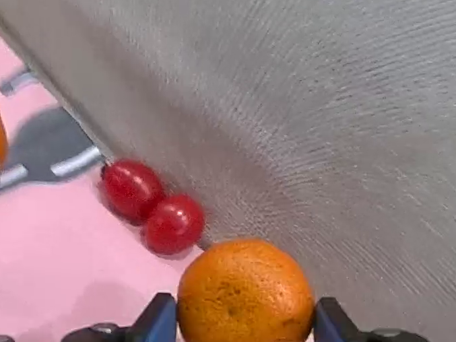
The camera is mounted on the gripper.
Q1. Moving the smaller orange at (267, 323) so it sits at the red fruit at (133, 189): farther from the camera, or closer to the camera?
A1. farther

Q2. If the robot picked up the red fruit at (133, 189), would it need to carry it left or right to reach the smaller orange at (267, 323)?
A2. right

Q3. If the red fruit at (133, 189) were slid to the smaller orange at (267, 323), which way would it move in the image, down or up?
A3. down

